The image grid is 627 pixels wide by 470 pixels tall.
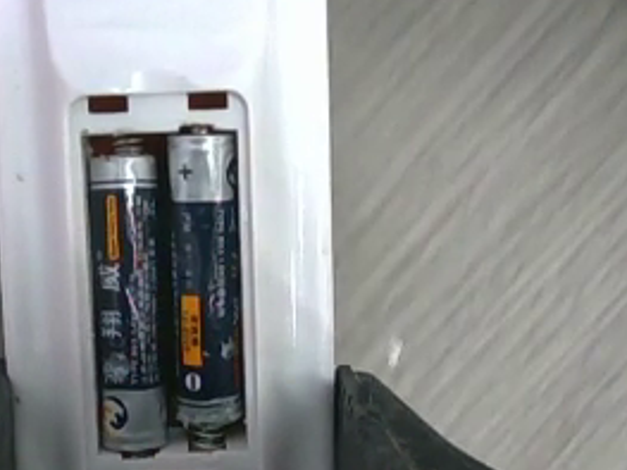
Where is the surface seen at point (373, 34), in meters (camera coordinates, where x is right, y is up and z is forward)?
(0.010, 0.035, 0.167)

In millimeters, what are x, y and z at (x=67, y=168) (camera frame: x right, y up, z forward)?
(-34, 9, 126)

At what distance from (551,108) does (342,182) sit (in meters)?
0.040

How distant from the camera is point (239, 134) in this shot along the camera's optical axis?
0.431ft

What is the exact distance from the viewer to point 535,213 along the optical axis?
17.5 centimetres

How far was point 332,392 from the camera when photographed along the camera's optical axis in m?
0.138

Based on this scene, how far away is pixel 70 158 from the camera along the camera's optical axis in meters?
0.126

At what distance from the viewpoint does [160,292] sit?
13.0 centimetres

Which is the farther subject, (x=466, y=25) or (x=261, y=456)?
(x=466, y=25)

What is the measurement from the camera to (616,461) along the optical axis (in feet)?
0.595

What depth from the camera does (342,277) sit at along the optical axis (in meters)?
0.169

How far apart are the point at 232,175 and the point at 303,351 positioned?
2.7cm

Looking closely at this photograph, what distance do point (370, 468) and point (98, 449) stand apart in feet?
0.143

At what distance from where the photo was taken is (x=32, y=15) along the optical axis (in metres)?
0.125

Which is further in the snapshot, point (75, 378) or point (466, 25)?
point (466, 25)

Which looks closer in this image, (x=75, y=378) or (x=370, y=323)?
(x=75, y=378)

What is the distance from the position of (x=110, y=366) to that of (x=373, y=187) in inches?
2.42

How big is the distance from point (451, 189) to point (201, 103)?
5.9cm

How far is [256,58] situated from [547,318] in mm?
79

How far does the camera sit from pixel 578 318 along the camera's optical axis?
0.583ft

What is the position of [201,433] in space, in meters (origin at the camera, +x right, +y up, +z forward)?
(-0.016, -0.029, 0.133)
